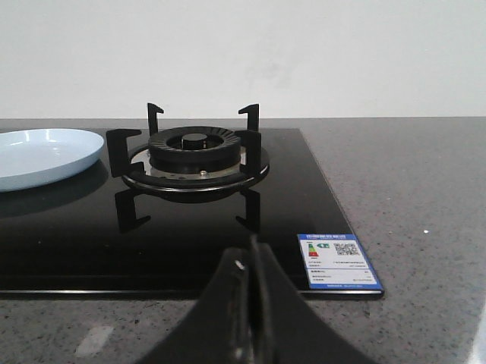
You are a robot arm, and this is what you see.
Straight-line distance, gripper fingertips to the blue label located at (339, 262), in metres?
0.166 meters
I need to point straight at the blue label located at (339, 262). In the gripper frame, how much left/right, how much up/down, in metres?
right: 0.066 meters, then down: 0.081 meters
